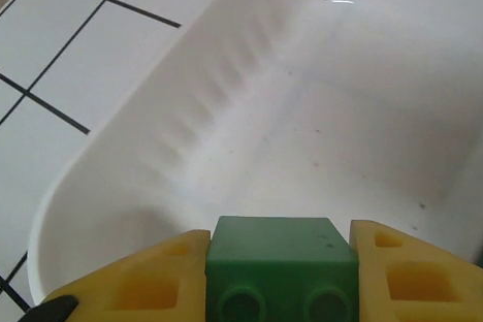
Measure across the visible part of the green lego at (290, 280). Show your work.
Real size ~ 2.3 cm
Edges: (206, 280), (357, 280)
Size in the image = 357 - 206 = 151 px
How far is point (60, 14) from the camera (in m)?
0.350
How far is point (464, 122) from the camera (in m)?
0.215
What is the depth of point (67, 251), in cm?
18.3
